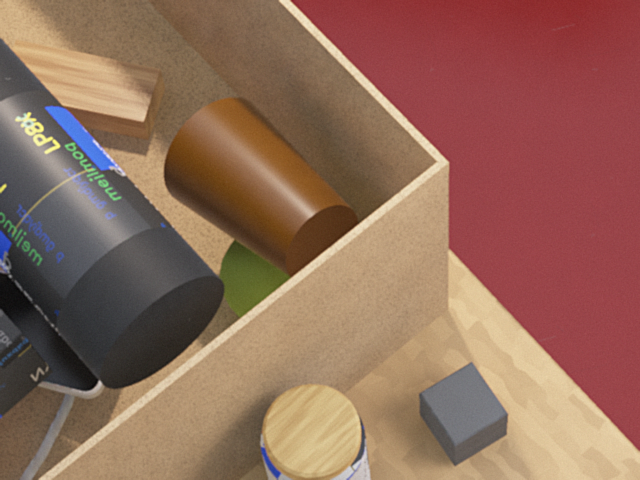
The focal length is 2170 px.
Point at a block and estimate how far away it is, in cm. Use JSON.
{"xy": [98, 88], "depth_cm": 146.1}
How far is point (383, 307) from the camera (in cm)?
132.2
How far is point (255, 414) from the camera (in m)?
1.304
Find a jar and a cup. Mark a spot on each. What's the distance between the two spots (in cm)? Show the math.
Jar: pixel (314, 437), depth ≈ 125.9 cm
Cup: pixel (255, 185), depth ≈ 130.9 cm
Offset across the image ≈ 15.2 cm
Depth offset = 130.9 − 125.9 = 5.0 cm
Straight-line distance = √(offset across the image² + depth offset²) = √(15.2² + 5.0²) = 16.0 cm
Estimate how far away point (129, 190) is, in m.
1.217
